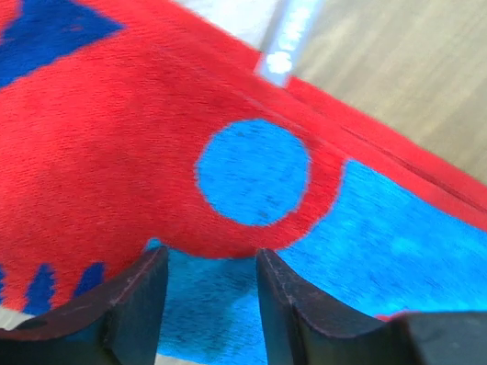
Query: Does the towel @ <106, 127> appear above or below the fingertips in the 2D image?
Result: above
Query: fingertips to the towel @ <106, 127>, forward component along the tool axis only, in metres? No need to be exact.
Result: 0.03 m
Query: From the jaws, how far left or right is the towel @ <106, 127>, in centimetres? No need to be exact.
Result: 4 cm left
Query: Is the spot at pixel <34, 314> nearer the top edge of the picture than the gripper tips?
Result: no
